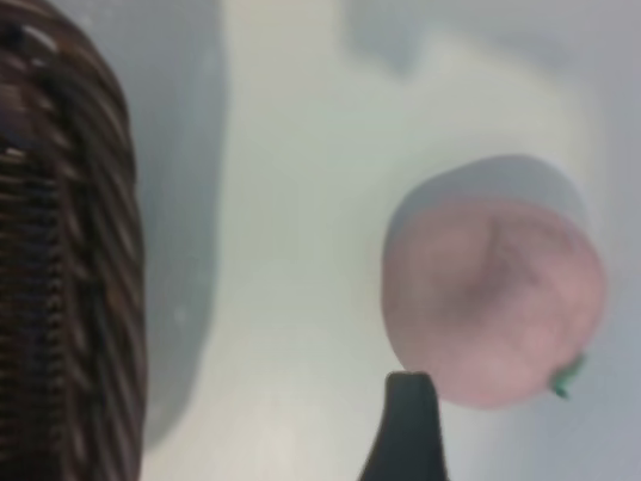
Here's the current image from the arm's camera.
Input: Give the depth of the spot at (313, 420) relative to the camera.
a) 0.227 m
b) 0.709 m
c) 0.401 m
Output: a)
Input: Depth reading at the spot at (532, 319)?
a) 0.285 m
b) 0.186 m
c) 0.438 m
Output: b)
Input: Tell me how far into the scene the spot at (497, 171) sits, measured from the camera.
a) 0.217 m
b) 0.403 m
c) 0.116 m
d) 0.749 m
Output: a)
